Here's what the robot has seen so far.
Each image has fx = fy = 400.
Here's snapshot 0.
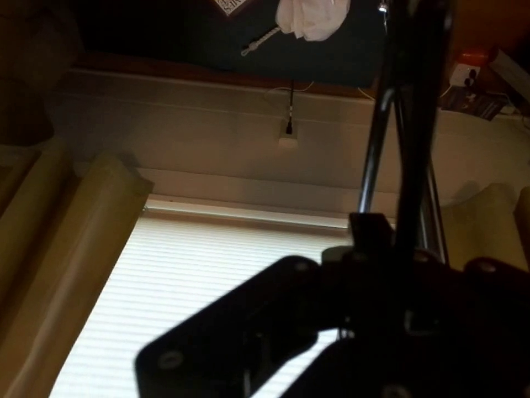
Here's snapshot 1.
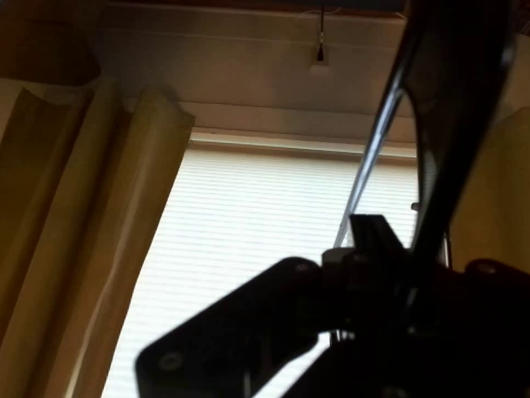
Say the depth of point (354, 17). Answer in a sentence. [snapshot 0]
It's about 108.7 centimeters away.

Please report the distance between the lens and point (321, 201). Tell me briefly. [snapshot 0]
Estimated at 139.4 centimeters.

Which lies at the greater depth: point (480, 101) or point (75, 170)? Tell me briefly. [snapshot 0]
point (480, 101)

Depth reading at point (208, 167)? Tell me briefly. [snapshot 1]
135.1 centimeters or so.

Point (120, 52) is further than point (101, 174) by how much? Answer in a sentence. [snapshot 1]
It's 45.4 centimeters farther away.

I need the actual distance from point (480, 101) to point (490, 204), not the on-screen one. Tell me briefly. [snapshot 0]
roughly 76.9 centimeters

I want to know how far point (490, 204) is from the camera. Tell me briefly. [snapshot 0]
Maybe 116.0 centimeters.

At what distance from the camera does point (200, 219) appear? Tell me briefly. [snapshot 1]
Estimated at 125.9 centimeters.

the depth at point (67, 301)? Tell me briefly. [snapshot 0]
Close to 98.8 centimeters.

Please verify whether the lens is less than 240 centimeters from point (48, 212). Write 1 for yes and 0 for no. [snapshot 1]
1

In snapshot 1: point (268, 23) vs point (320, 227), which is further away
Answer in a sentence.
Point (268, 23) is farther.

